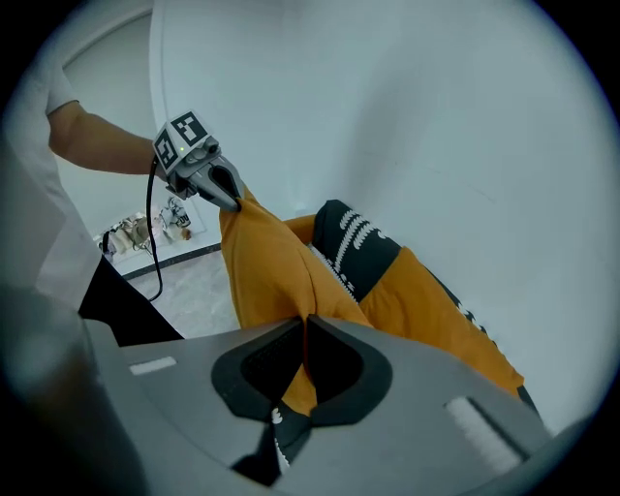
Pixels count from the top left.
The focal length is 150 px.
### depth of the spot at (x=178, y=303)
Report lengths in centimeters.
Somewhere near 98.6 cm.

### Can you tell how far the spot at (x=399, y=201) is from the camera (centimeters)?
About 47.6 cm from the camera.

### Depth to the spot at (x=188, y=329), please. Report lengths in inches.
Depth: 33.4 in.

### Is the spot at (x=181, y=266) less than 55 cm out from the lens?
No.

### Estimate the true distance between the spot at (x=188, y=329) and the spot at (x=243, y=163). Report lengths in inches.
approx 55.9 in

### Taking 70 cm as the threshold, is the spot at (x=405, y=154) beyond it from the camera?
No.

